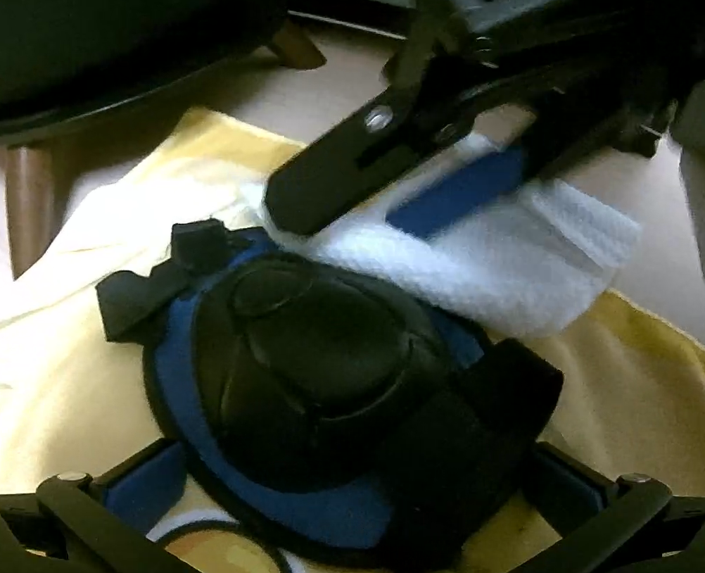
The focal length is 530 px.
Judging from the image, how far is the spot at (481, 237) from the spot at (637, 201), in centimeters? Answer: 13.0 centimeters.
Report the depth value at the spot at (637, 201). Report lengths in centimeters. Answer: 23.5 centimeters.
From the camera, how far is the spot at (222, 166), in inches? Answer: 9.2 inches.
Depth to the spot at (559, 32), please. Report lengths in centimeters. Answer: 7.5 centimeters.
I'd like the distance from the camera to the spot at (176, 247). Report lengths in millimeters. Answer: 186 millimeters.
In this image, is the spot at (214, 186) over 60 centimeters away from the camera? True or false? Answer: False.
